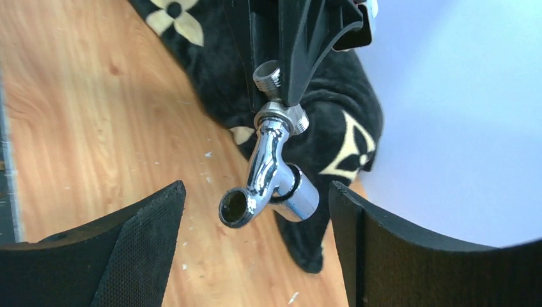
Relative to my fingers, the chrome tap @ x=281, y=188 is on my right.
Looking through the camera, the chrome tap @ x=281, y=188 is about 0.16 m away.
